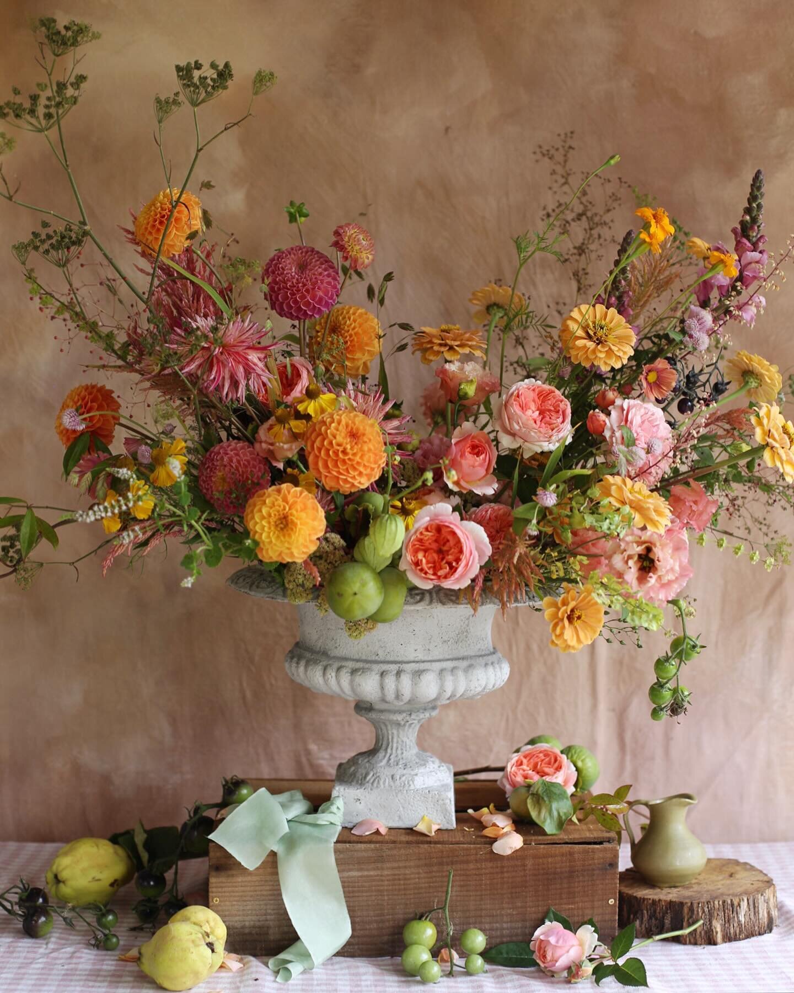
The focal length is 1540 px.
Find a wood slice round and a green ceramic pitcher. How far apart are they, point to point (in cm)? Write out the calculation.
Wood slice round: at (706, 898), depth ≈ 163.5 cm
Green ceramic pitcher: at (667, 842), depth ≈ 166.4 cm
Offset in the image plane ≈ 6.5 cm
Depth offset = 166.4 − 163.5 = 2.9 cm
Total distance = √(offset in the image plane² + depth offset²) = √(6.5² + 2.9²) = 7.1 cm
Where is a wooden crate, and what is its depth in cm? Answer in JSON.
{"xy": [424, 881], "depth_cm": 157.6}
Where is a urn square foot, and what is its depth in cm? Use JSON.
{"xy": [398, 804], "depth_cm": 160.6}
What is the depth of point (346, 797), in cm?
161.1
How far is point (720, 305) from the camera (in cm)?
158.9
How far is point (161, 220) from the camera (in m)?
1.51
